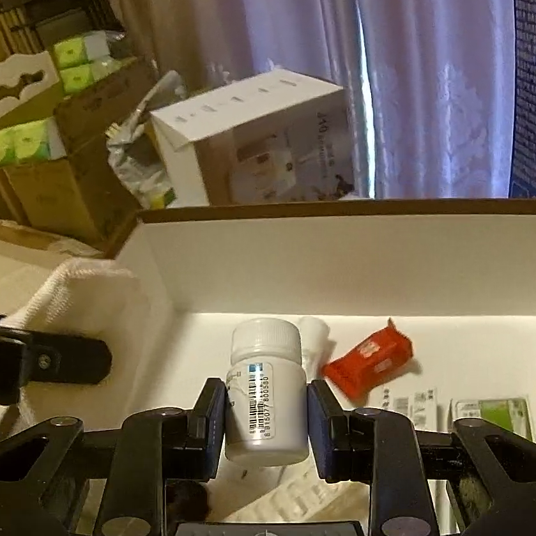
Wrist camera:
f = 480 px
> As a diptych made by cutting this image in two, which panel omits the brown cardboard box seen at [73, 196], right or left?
right
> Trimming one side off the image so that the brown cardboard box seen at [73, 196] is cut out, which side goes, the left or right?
left
